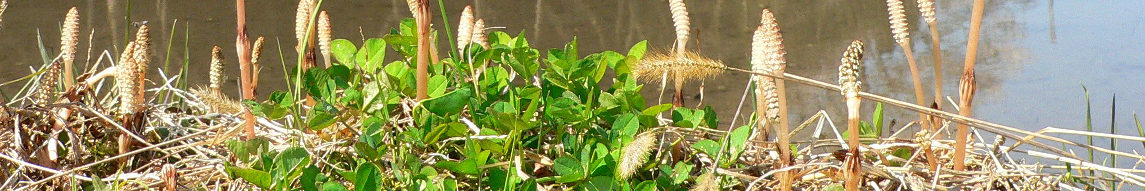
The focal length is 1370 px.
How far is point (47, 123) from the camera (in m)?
0.775
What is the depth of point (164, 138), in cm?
79.5
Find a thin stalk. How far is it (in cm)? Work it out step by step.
Position in the image: (937, 66)
Edge pixels: (935, 23), (940, 135)
Apparent size = √((940 - 935)² + (135 - 23)²) = 112 px
True size ≈ 6.0 cm
Depth = focal length × true size / apparent size = 1370 × 6.0 / 112 = 73.4 cm
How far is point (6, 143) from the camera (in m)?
0.760
